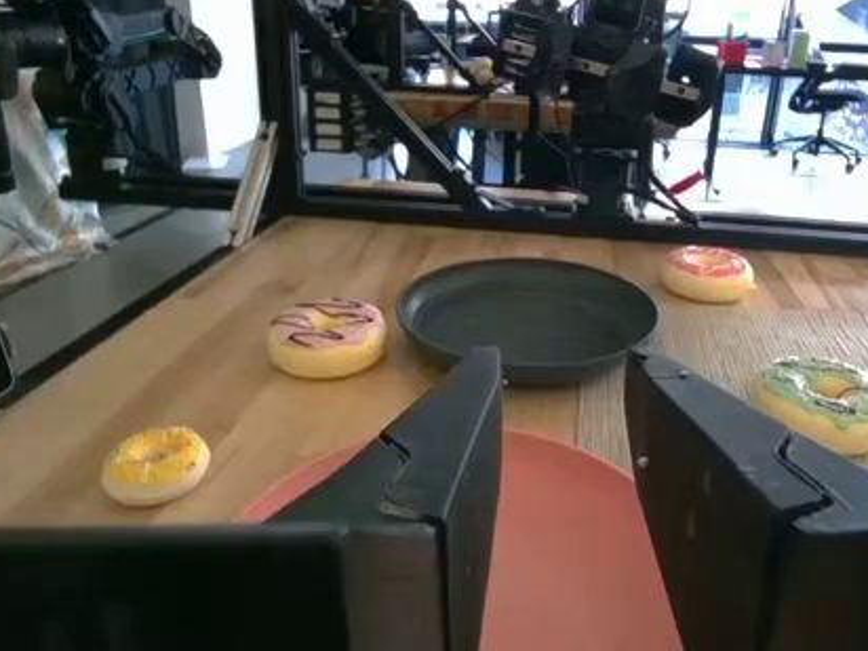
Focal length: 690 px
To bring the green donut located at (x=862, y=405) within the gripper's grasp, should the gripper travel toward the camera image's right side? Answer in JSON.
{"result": "yes"}
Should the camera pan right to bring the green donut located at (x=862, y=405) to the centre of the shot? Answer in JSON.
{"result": "yes"}
